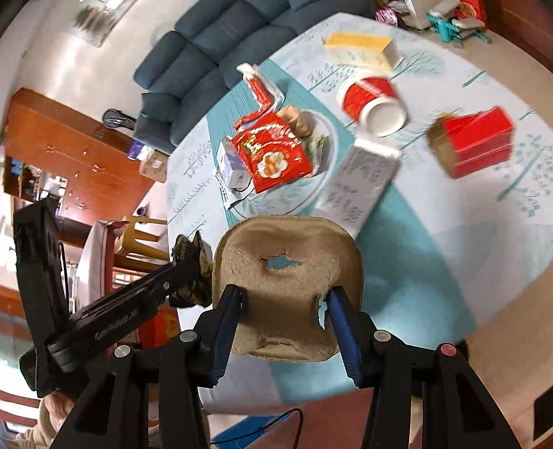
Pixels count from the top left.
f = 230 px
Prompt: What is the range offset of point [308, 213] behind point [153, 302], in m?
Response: Roughly 0.113 metres farther from the camera.

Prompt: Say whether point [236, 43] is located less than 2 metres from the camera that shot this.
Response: yes

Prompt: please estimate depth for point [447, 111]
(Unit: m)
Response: 0.174 metres.

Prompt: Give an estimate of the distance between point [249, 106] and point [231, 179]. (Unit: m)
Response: My estimate is 0.161 metres.

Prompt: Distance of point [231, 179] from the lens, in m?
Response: Point [231, 179] sits about 0.304 metres away.

